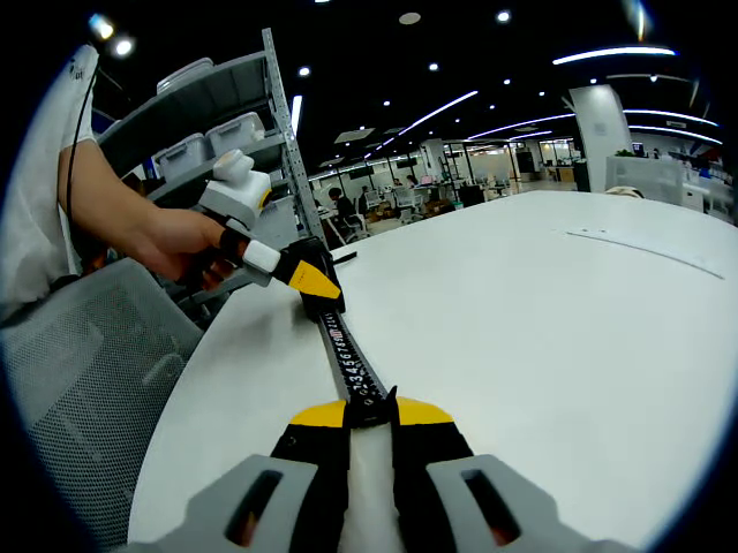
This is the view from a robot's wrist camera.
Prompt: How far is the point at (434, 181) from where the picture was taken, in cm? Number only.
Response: 525.0

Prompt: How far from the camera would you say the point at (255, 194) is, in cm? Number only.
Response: 23.3

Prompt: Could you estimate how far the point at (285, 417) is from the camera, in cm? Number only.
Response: 13.4

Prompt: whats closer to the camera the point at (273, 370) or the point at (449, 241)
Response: point at (273, 370)

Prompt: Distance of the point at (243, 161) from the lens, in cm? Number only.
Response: 21.1

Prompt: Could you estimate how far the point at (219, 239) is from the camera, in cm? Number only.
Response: 20.1

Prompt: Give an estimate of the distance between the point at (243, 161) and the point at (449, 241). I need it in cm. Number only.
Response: 33.9

